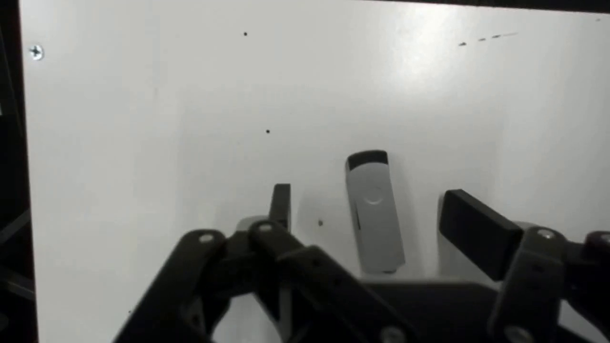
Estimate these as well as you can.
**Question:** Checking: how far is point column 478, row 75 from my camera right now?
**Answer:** 144mm.

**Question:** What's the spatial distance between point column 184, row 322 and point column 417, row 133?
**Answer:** 117mm.

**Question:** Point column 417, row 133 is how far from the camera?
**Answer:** 152mm.

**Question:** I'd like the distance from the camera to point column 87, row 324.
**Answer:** 194mm.

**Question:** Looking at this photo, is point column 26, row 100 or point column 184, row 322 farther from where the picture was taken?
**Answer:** Point column 26, row 100.

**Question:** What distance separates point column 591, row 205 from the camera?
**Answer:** 147mm.

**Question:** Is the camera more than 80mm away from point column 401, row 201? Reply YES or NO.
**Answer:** YES.

